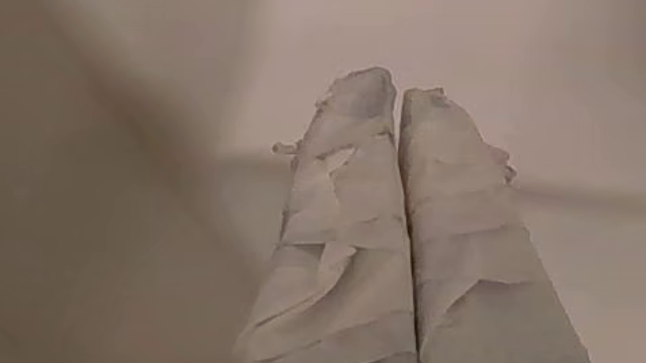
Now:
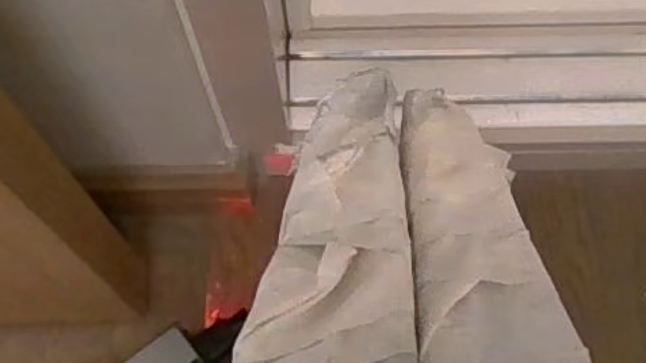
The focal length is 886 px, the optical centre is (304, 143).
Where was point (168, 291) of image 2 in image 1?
out of view
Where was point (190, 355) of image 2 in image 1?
out of view
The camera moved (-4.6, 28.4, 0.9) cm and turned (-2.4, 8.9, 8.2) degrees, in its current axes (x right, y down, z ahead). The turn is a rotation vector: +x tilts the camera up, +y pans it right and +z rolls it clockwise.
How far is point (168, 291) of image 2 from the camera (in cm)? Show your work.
Match in image 1: out of view, so can't triangulate
Estimated depth: about 67.4 cm
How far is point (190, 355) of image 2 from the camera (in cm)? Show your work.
Match in image 1: out of view, so can't triangulate
Estimated depth: about 60.5 cm
